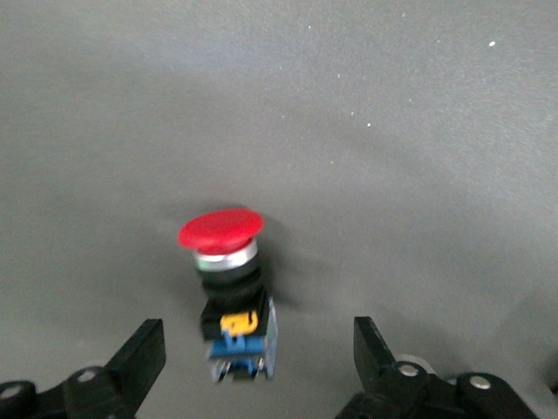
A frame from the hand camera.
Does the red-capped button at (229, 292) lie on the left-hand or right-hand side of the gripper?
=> It's left for the red-capped button at (229, 292).
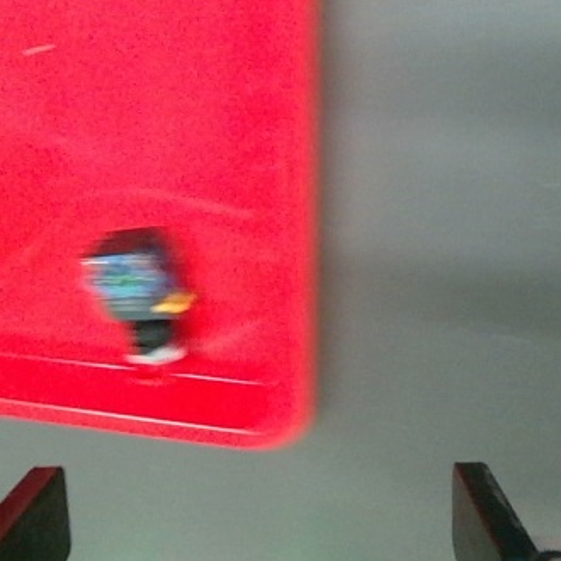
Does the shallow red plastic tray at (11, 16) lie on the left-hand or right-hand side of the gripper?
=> It's left for the shallow red plastic tray at (11, 16).
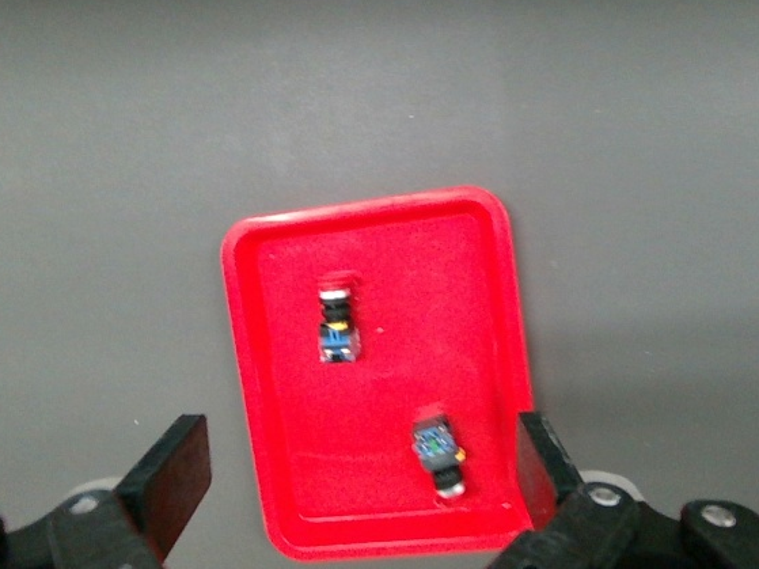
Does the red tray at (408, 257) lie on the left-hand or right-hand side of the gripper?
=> It's right for the red tray at (408, 257).
